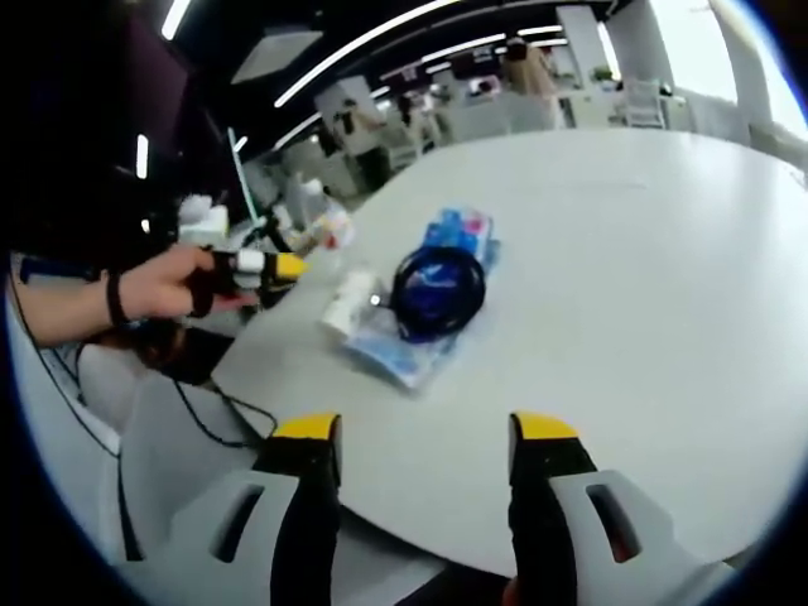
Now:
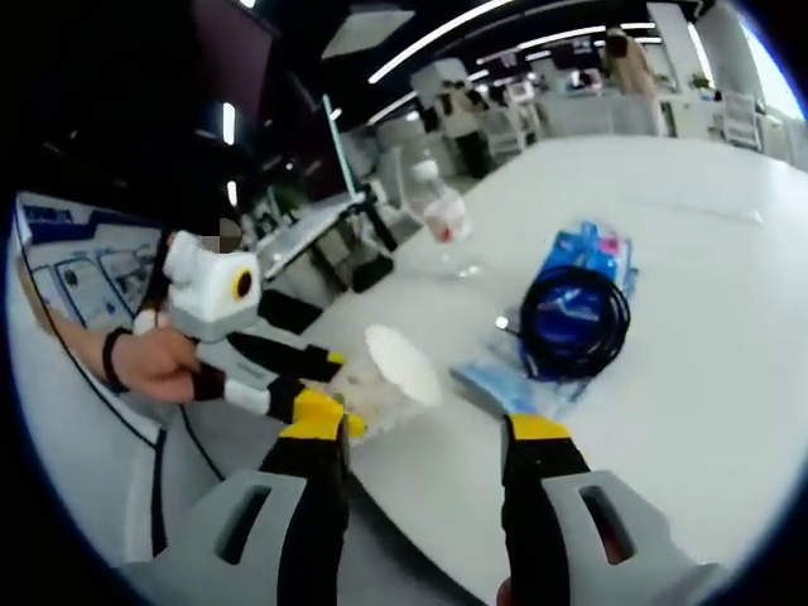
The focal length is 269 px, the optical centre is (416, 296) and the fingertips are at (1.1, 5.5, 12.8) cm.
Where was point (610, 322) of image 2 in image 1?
[469, 287]
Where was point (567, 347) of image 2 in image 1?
[432, 312]
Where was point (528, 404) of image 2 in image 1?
[408, 364]
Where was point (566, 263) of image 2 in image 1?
[431, 245]
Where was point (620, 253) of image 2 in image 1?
[482, 230]
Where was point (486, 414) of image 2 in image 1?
[374, 378]
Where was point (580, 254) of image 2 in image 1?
[445, 237]
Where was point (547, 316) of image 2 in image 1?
[413, 289]
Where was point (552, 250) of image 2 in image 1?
[424, 239]
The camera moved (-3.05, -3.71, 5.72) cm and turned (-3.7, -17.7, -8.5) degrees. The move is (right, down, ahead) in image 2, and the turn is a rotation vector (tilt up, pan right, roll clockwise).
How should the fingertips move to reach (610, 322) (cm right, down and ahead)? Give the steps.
Same point in image 1: (469, 287)
Lens distortion: too large to triangulate
Estimated depth: about 18.9 cm
Right of the camera: about 16.9 cm
Down from the camera: about 2.3 cm
Offset = (right, down, depth) - fingertips = (16.9, 2.3, 18.9) - (1.1, 5.5, 12.8) = (15.8, -3.2, 6.1) cm
Between the fingers? no
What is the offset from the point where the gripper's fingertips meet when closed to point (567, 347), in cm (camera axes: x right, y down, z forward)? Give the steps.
Same point in image 1: (432, 312)
Lens distortion: too large to triangulate
Estimated depth: about 19.8 cm
Right of the camera: about 12.7 cm
Down from the camera: about 4.4 cm
Offset = (right, down, depth) - fingertips = (12.7, 4.4, 19.8) - (1.1, 5.5, 12.8) = (11.6, -1.1, 7.0) cm
Between the fingers? no
